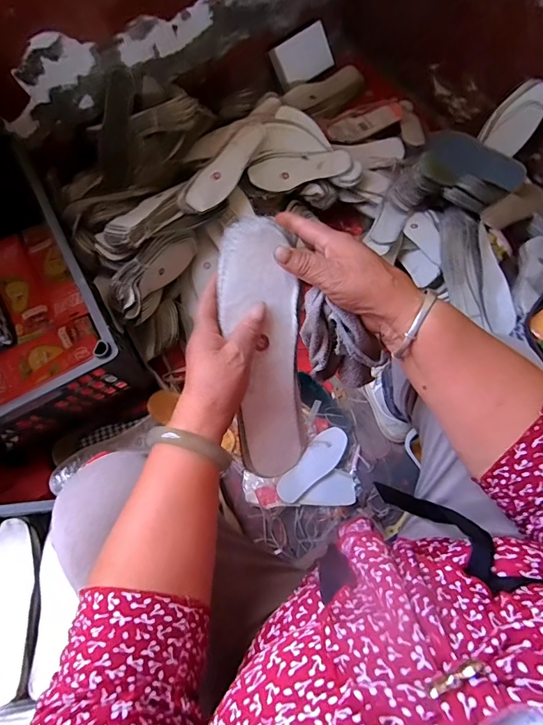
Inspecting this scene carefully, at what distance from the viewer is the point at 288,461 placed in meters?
0.401

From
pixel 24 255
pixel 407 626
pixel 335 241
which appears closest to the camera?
pixel 407 626

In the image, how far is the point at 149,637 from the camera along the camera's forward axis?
10.70 inches

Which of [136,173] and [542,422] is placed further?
[136,173]

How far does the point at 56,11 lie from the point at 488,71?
2.931ft

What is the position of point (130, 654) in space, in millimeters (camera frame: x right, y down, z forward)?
(-92, 191, 264)

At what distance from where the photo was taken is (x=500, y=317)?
736 mm

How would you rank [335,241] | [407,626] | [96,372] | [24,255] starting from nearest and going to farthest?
[407,626] → [335,241] → [96,372] → [24,255]

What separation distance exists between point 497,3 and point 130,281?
3.047ft

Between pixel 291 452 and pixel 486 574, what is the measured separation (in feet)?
0.612

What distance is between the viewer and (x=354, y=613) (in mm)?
259

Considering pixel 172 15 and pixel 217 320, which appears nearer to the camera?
pixel 217 320

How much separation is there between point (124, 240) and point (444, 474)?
2.071 feet

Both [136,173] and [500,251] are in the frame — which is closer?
[500,251]

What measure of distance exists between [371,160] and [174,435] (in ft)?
2.720

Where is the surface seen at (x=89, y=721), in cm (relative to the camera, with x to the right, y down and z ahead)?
(-10.7, 21.2, 23.7)

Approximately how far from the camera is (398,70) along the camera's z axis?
1.085 meters

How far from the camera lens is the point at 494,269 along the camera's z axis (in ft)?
2.494

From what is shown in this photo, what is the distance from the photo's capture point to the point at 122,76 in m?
0.822

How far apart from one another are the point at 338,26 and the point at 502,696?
1434mm

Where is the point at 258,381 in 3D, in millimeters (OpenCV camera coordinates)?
(-12, 18, 377)

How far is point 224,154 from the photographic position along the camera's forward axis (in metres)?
0.807

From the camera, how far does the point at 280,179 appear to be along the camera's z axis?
2.825ft
